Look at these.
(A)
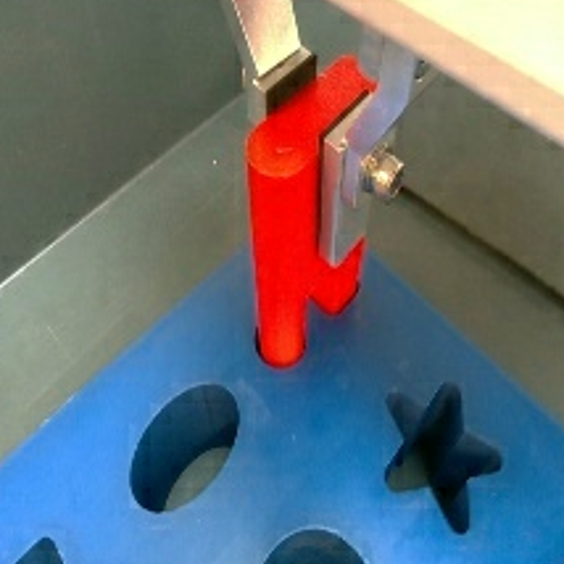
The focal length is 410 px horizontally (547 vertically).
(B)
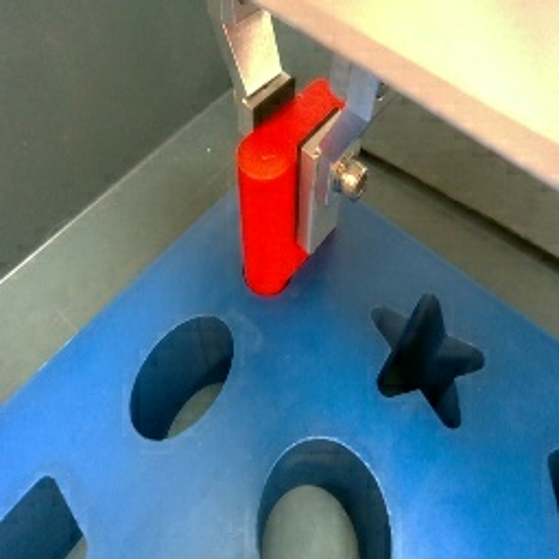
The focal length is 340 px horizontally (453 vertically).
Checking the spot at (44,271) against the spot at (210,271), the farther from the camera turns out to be the spot at (44,271).
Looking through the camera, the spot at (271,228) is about 0.131 metres away.
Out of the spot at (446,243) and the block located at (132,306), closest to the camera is the block located at (132,306).
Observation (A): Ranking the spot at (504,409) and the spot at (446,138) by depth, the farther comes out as the spot at (446,138).
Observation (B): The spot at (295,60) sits 0.298 metres from the camera.
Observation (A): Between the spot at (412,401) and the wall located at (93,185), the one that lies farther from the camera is the wall located at (93,185).
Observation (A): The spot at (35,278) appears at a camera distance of 0.266 metres.
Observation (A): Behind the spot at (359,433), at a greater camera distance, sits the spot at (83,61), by 0.107 metres.
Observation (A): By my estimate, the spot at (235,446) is 0.159 metres from the camera.
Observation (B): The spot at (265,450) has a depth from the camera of 0.124 metres.
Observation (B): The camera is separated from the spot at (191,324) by 0.154 metres.
